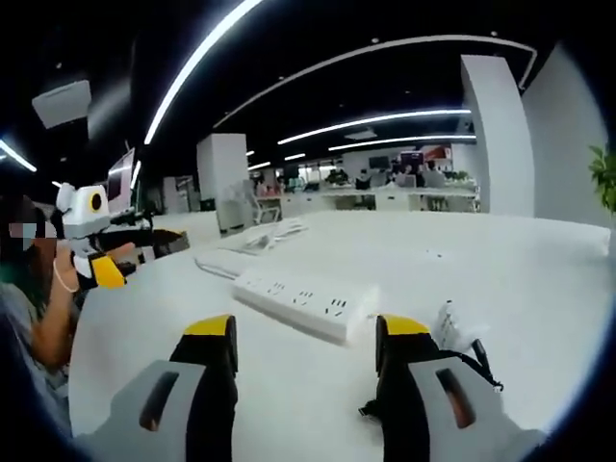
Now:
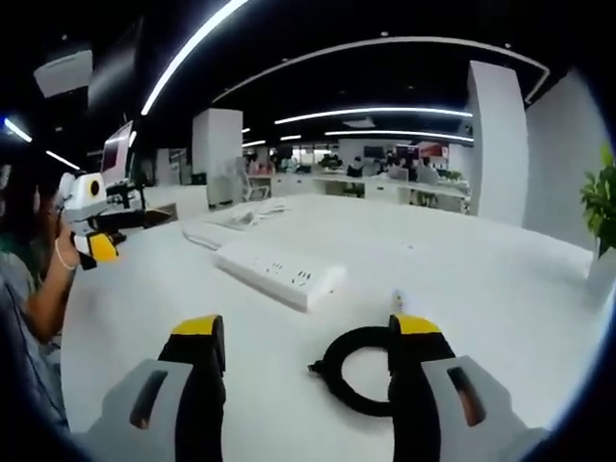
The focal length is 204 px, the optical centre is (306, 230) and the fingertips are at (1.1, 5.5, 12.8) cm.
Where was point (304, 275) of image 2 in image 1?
[339, 303]
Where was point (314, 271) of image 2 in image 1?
[349, 298]
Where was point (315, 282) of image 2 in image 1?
[352, 310]
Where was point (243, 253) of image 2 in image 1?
[263, 281]
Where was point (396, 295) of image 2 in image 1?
[443, 312]
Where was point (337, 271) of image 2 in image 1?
[370, 293]
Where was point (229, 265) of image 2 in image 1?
[250, 295]
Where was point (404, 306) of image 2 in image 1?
[454, 323]
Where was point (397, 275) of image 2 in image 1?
[433, 287]
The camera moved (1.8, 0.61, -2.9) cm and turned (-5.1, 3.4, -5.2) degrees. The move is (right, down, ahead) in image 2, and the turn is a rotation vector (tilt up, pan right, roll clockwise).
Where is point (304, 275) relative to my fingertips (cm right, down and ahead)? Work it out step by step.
Same point in image 1: (339, 303)
Lens distortion: too large to triangulate
Estimated depth: about 24.8 cm
Right of the camera = (x - centre x) * depth / focal length = (304 - 306) * 24.8 / 204 = -0.2 cm
Down from the camera = (y - centre y) * depth / focal length = (275 - 230) * 24.8 / 204 = 5.5 cm
From the fingertips = (right, down, depth) - fingertips = (-0.2, 5.5, 24.8) - (1.1, 5.5, 12.8) = (-1.3, 0.0, 12.0) cm
Between the fingers? no
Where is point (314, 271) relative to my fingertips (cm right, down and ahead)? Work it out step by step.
Same point in image 1: (349, 298)
Lens distortion: too large to triangulate
Estimated depth: about 25.4 cm
Right of the camera: about 0.9 cm
Down from the camera: about 5.3 cm
From the fingertips = (right, down, depth) - fingertips = (0.9, 5.3, 25.4) - (1.1, 5.5, 12.8) = (-0.2, -0.2, 12.6) cm
Between the fingers? no
